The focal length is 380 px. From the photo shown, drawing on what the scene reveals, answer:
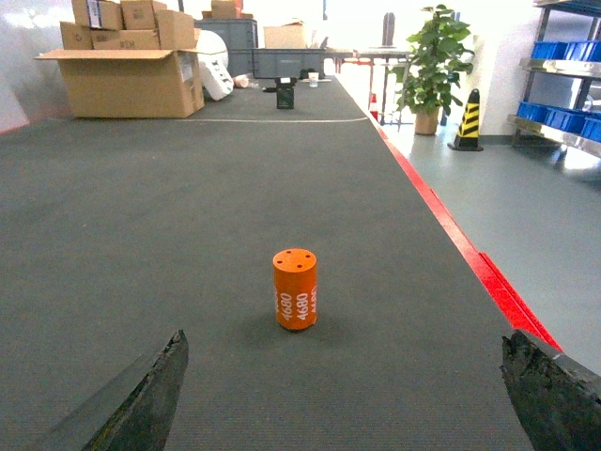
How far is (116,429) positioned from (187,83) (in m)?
1.63

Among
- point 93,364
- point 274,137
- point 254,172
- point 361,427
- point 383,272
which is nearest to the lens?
point 361,427

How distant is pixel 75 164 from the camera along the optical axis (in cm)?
95.4

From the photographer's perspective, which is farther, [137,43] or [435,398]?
[137,43]

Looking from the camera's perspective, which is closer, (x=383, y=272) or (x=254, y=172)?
(x=383, y=272)

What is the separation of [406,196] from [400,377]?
475mm

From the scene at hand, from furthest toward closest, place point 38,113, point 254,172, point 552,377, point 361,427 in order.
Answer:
point 38,113 → point 254,172 → point 361,427 → point 552,377

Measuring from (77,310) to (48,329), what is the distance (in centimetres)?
3.5

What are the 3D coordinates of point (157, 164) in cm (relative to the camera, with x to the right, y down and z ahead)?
(-37.6, -17.4, 95.1)

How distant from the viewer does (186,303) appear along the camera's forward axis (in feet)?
1.46

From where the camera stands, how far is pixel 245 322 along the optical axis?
1.359 ft

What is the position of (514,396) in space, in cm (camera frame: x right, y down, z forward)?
(5.3, 4.2, 9.5)

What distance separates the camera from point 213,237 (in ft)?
1.97

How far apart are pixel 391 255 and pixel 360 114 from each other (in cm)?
114.0

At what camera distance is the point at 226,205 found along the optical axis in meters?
0.72

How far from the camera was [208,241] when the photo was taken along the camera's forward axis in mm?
588

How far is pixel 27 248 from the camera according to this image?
57.1 centimetres

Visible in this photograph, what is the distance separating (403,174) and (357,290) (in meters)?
0.49

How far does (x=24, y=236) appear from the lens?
0.61m

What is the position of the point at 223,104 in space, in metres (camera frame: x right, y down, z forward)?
(-0.401, -0.626, 1.823)

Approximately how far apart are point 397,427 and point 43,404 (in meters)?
0.30

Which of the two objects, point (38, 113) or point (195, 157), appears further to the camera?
point (38, 113)

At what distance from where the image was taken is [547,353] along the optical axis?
0.279ft
